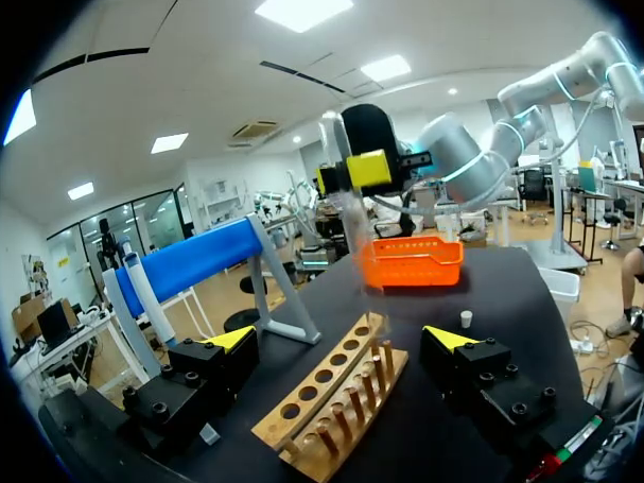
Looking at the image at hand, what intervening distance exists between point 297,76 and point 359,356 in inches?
122.36

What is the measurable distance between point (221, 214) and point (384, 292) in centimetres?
467.5

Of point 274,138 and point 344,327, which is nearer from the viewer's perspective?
point 344,327

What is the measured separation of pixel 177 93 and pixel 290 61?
52.06 inches

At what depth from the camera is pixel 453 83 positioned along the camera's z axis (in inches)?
104.44

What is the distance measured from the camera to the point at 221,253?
1.125 feet

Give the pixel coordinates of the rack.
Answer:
(327, 401)

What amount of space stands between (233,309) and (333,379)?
2631 mm

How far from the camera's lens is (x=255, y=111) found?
10.113 feet

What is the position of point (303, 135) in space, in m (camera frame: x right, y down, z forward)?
(-0.466, -2.566, 5.025)

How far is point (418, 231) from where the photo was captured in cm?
349.1

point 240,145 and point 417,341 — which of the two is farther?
point 240,145

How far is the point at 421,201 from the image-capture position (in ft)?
11.85

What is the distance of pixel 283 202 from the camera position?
291.7 centimetres

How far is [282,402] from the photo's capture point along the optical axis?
19.5 centimetres

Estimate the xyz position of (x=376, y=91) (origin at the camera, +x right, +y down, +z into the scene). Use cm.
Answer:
(88.5, -260.7, 320.1)

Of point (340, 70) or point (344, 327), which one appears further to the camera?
point (340, 70)

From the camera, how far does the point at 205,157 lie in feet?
14.21
